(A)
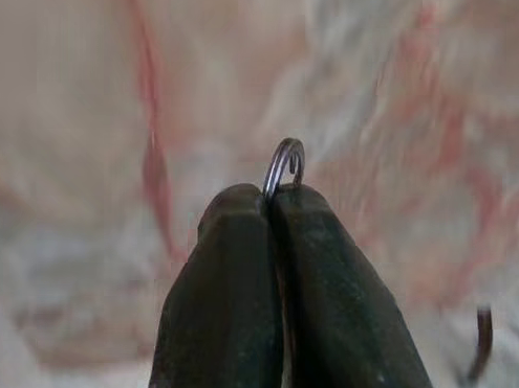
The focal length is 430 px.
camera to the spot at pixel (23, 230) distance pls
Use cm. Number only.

28.5

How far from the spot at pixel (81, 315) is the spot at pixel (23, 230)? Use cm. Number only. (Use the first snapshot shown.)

13.7

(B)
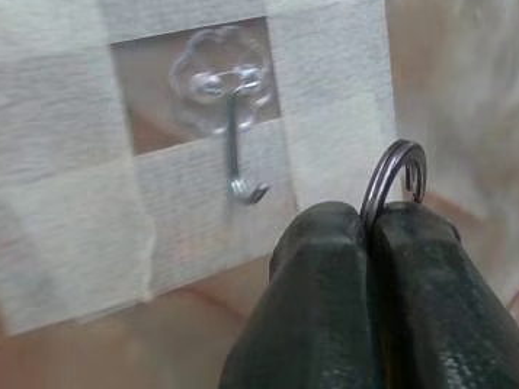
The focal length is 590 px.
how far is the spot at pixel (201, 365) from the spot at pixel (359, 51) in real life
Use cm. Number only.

8.8

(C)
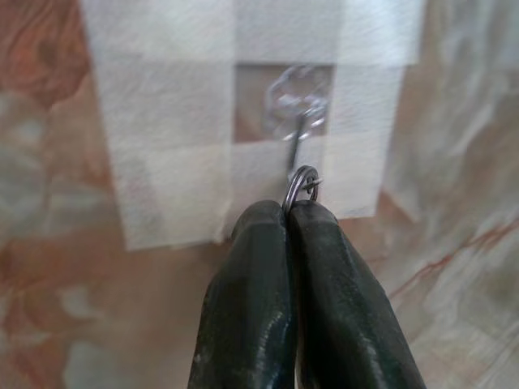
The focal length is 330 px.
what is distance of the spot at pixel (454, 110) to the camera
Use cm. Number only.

13.4

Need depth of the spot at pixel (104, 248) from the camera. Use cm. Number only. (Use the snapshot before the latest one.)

13.0

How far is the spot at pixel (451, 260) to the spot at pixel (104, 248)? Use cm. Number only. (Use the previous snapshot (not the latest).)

8.1

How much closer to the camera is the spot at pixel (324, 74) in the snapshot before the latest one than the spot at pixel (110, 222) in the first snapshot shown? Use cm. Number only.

16.0

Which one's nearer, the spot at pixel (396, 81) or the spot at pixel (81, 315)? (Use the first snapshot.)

spot at pixel (396, 81)

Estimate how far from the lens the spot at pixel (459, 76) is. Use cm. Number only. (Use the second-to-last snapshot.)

15.8

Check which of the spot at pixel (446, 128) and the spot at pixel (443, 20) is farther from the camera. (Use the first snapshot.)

spot at pixel (446, 128)

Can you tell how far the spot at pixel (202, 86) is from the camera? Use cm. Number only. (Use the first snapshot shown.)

23.2

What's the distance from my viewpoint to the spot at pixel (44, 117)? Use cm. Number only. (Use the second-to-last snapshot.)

11.6

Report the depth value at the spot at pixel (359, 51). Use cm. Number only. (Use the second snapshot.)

14.2

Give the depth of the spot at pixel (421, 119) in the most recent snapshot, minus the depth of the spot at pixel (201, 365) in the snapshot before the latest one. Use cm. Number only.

-2.3

